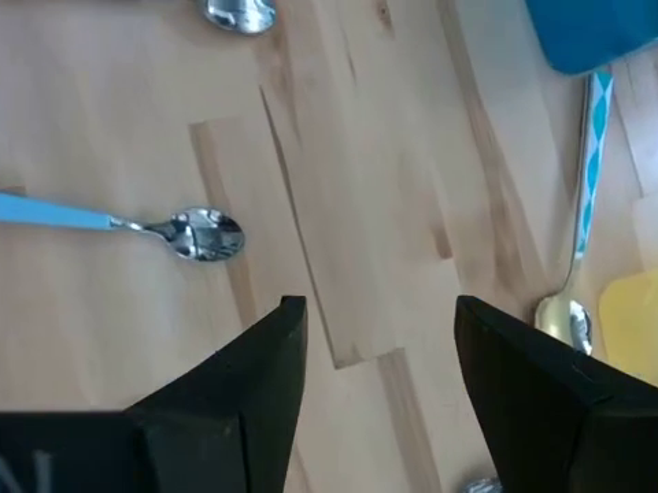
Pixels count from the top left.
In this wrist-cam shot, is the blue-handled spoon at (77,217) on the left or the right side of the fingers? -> Left.
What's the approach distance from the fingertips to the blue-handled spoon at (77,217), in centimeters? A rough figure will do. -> 12 cm.
